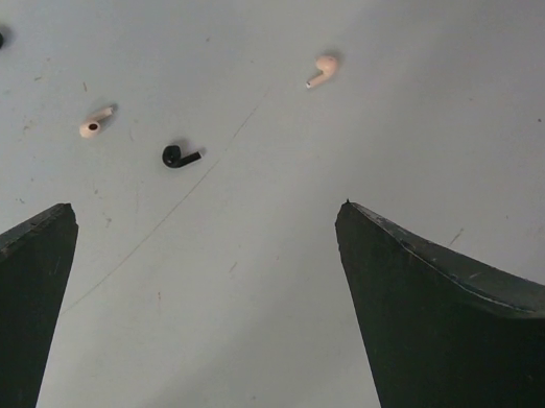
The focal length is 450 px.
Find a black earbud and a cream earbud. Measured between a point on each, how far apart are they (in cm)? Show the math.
Black earbud: pixel (174, 161), depth ≈ 35.8 cm
Cream earbud: pixel (91, 126), depth ≈ 35.2 cm
Offset in the image plane ≈ 7.0 cm
Depth offset = 35.8 - 35.2 = 0.6 cm
Distance = sqrt(offset in the image plane^2 + depth offset^2) = sqrt(7.0^2 + 0.6^2) = 7.0 cm
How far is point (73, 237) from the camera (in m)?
0.146
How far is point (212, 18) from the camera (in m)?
0.375
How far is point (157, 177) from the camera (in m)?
0.361
